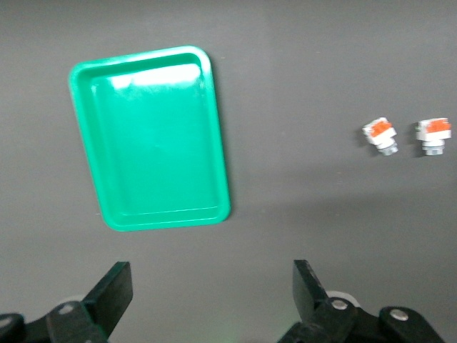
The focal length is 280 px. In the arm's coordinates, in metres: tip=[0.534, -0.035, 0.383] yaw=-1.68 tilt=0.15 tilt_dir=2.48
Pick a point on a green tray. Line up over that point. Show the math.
Green tray: pixel (146, 108)
Spot straight below the gripper: (241, 163)
Gap right in the image ≈ -0.181 m
Gap up in the image ≈ 0.108 m
Image right, in the arm's axes = (cos(yaw), sin(yaw)) = (cos(-1.68), sin(-1.68)) = (-0.109, -0.994)
Image up, in the arm's axes = (-sin(yaw), cos(yaw)) = (0.994, -0.109)
Move = gap right * image right + gap up * image up = -0.181 * (-0.109, -0.994) + 0.108 * (0.994, -0.109) = (0.127, 0.168) m
New position = tip + move = (0.534, -0.035) + (0.127, 0.168) = (0.661, 0.133) m
Length of the move = sqrt(0.127^2 + 0.168^2) = 0.211 m
Lined up to begin with (within 0.02 m)? 0.211 >= 0.02, so no
